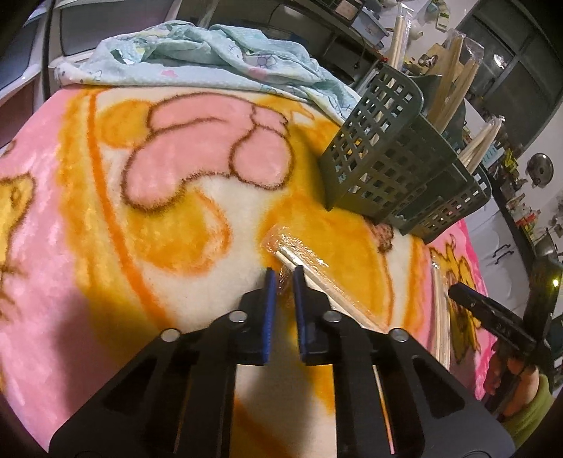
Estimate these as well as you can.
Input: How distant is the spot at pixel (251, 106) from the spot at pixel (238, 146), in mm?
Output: about 84 millimetres
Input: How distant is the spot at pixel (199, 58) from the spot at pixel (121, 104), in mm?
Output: about 141 millimetres
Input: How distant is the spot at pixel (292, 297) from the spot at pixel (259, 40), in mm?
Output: about 429 millimetres
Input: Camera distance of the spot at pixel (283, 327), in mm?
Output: about 109 millimetres
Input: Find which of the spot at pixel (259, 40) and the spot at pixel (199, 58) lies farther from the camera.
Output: the spot at pixel (259, 40)
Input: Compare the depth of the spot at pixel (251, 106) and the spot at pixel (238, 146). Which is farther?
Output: the spot at pixel (251, 106)
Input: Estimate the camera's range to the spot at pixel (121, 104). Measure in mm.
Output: about 137 millimetres
